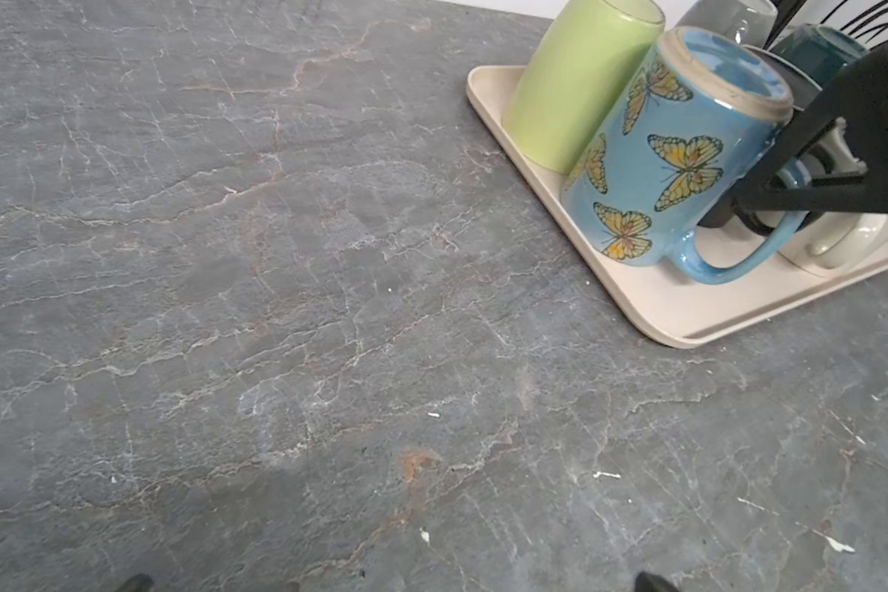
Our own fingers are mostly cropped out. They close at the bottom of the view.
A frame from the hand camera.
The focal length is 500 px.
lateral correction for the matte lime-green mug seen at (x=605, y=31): 13.3cm to the right.
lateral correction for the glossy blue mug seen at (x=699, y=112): 16.4cm to the right.
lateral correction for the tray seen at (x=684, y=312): 19.1cm to the right.
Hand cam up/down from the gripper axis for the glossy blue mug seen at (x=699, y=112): Up.
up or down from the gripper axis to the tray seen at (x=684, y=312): Down.
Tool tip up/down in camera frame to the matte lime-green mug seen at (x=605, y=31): Up.
